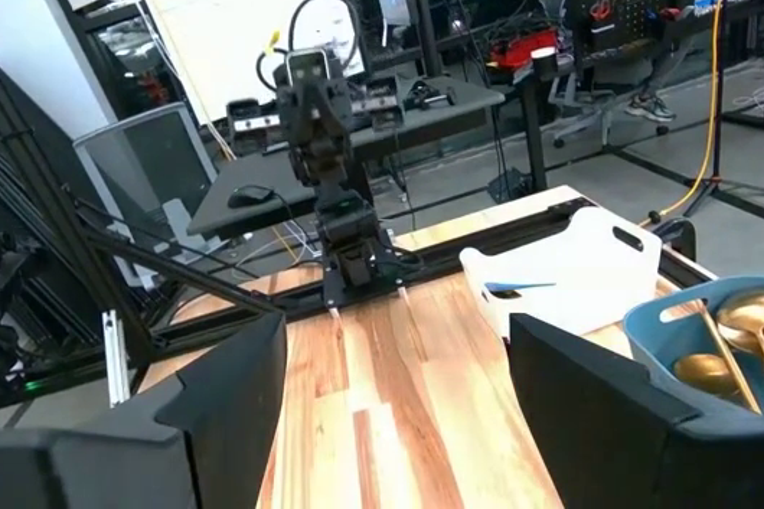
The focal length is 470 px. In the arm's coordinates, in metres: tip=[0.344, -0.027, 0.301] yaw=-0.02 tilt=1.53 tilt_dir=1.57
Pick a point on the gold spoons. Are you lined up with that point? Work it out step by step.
Gold spoons: pixel (733, 336)
Spot straight below the gripper: below the image
Offset right in the image ≈ 0.252 m
Offset up in the image ≈ 0.243 m
Image right, in the arm's axes = (cos(yaw), sin(yaw)) = (cos(-0.02), sin(-0.02)) = (1.000, -0.020)
Image up, in the arm's axes = (-sin(yaw), cos(yaw)) = (0.020, 1.000)
Move = offset right × image right + offset up × image up = 0.252 × (1.000, -0.020) + 0.243 × (0.020, 1.000) = (0.257, 0.238) m
New position = tip + move = (0.344, -0.027) + (0.257, 0.238) = (0.601, 0.211) m
Length of the move = √(0.257² + 0.238²) = 0.350 m
Lined up (within 0.02 m)? 0.350 ≥ 0.02, so no
